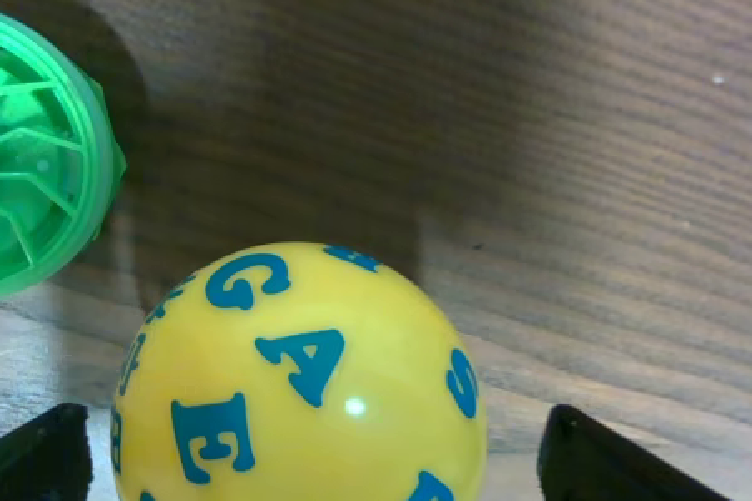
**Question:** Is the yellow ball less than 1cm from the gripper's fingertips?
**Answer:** Nope.

